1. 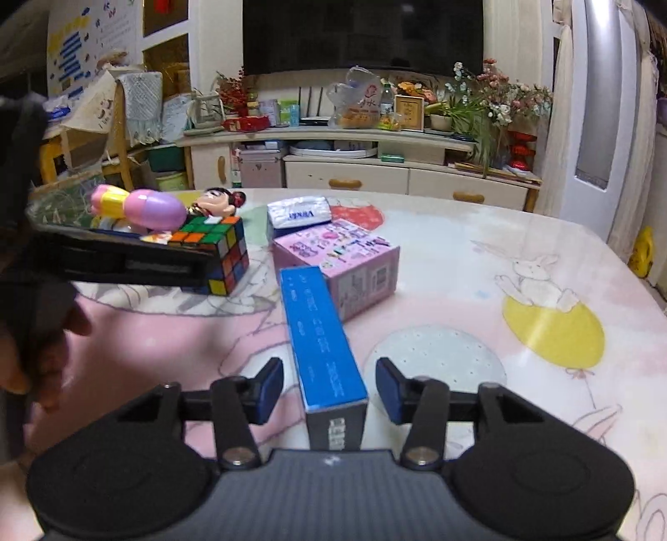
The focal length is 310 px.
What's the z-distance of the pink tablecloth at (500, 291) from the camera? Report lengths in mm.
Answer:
From the viewpoint of this photo, the pink tablecloth at (500, 291) is 243 millimeters away.
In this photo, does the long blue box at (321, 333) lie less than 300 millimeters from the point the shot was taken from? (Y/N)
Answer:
Y.
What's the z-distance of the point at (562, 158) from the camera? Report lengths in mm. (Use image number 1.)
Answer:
The distance from the camera to the point at (562, 158) comes out to 898 millimeters.
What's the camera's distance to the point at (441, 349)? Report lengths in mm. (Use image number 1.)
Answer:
The camera is separated from the point at (441, 349) by 193 millimeters.
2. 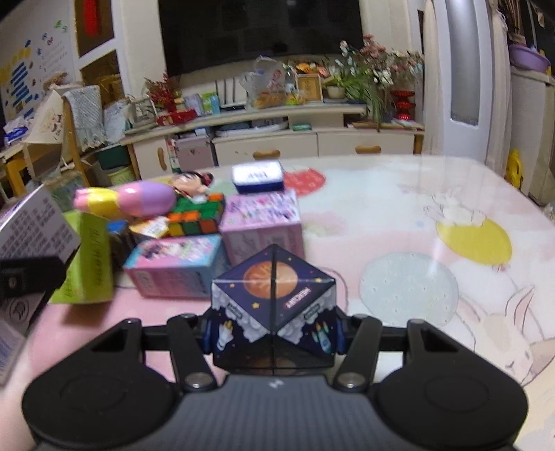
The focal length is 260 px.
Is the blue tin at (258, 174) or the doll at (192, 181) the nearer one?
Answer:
In the comparison between the blue tin at (258, 174) and the doll at (192, 181), the closer to the camera is the blue tin.
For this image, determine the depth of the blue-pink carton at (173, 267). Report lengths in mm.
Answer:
From the viewpoint of this photo, the blue-pink carton at (173, 267) is 178 millimeters away.
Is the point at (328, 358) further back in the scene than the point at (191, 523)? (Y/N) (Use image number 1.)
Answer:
Y.
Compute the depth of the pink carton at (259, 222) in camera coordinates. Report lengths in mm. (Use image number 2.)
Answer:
The pink carton at (259, 222) appears at a camera distance of 194 millimeters.
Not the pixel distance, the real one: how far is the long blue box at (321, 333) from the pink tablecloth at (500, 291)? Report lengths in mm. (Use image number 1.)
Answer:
Straight-line distance, the long blue box at (321, 333) to the pink tablecloth at (500, 291): 188 millimeters.
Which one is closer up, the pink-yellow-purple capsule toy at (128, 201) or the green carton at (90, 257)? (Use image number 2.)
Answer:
Looking at the pink-yellow-purple capsule toy at (128, 201) and the green carton at (90, 257), what sits nearer the lens is the green carton.
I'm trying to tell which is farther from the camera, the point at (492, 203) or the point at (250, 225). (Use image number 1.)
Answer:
When the point at (492, 203) and the point at (250, 225) are compared by camera distance, the farther is the point at (492, 203).
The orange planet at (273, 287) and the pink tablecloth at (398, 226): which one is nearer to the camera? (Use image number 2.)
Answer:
Looking at the orange planet at (273, 287) and the pink tablecloth at (398, 226), what sits nearer the lens is the orange planet.
